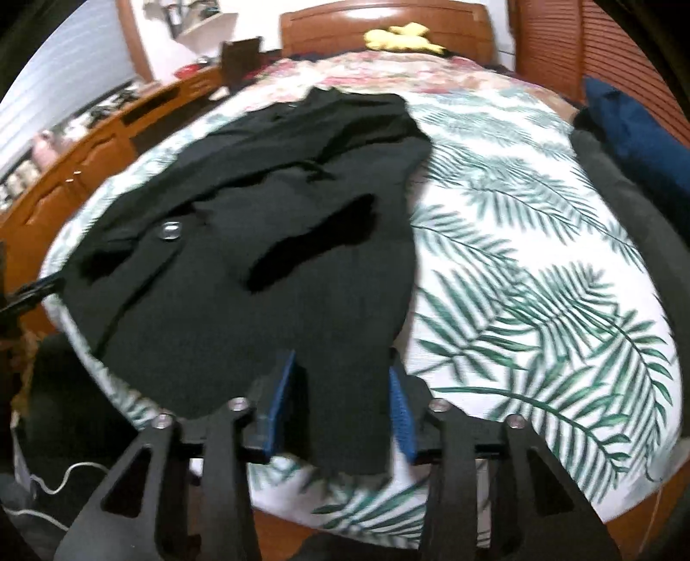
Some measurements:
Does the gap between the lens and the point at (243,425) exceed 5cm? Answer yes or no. yes
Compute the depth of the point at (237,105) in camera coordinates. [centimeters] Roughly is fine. 81
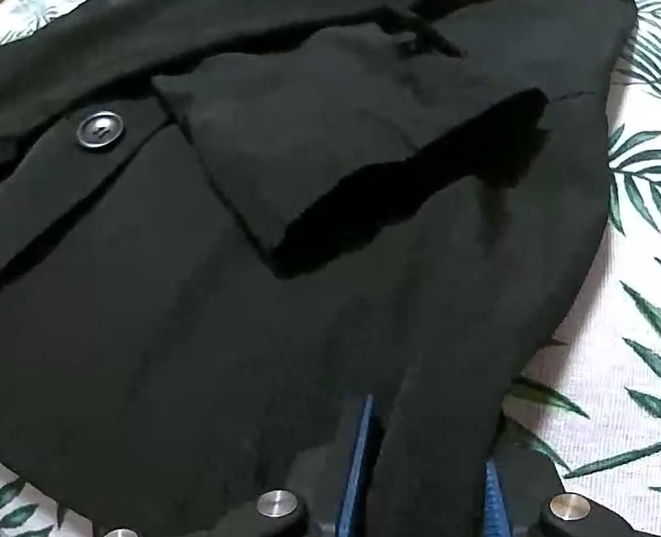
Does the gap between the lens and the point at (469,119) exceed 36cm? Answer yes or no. no
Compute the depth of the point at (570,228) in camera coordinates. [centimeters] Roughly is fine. 14
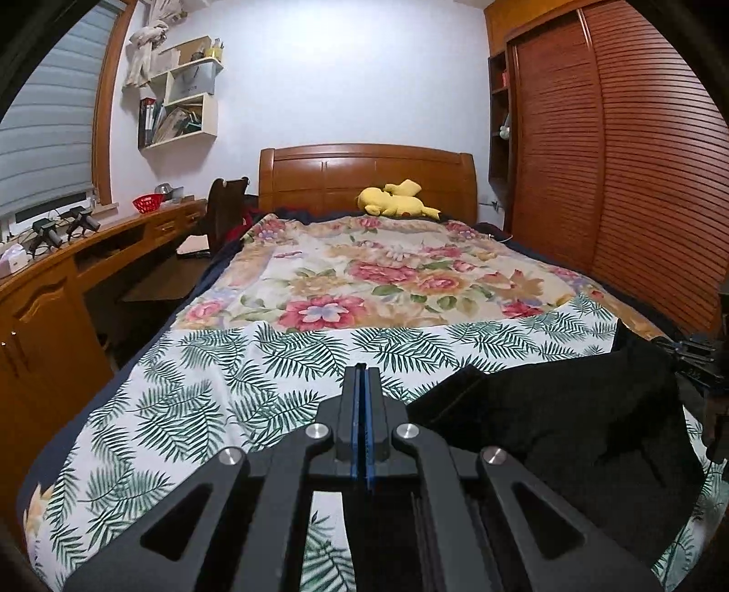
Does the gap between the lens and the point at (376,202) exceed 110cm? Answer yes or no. yes
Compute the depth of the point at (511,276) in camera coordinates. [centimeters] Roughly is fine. 87
